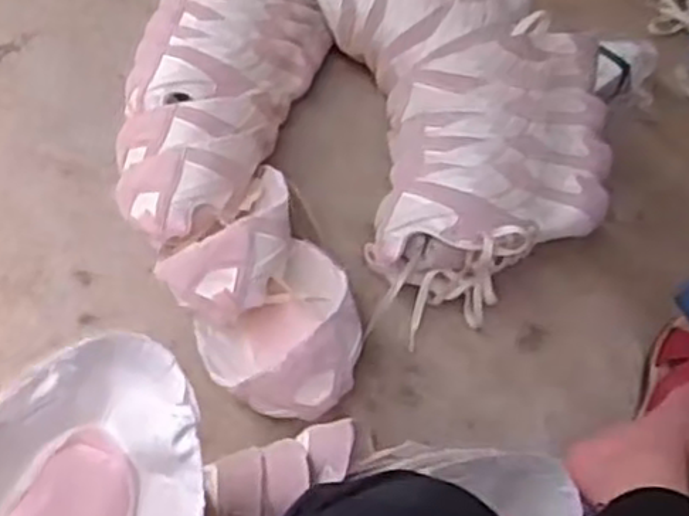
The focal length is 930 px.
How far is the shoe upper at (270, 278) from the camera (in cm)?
88.7
